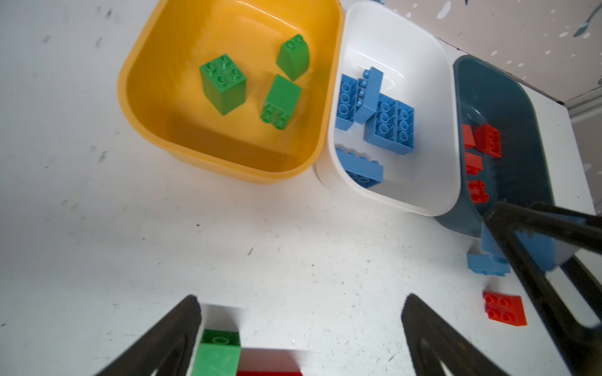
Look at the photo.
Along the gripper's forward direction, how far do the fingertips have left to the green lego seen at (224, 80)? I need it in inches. ~6.4 in
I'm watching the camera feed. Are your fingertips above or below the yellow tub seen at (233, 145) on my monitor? below
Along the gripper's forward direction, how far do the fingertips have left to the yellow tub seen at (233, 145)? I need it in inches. ~6.4 in
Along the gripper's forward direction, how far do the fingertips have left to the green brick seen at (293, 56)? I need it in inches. ~8.9 in
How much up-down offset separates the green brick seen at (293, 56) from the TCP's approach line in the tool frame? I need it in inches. up 4.0 in
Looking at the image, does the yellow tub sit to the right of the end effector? no
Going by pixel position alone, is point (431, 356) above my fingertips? no
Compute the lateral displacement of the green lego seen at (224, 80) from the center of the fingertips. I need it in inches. left 2.7 in
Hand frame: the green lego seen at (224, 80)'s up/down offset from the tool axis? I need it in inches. up 3.1 in
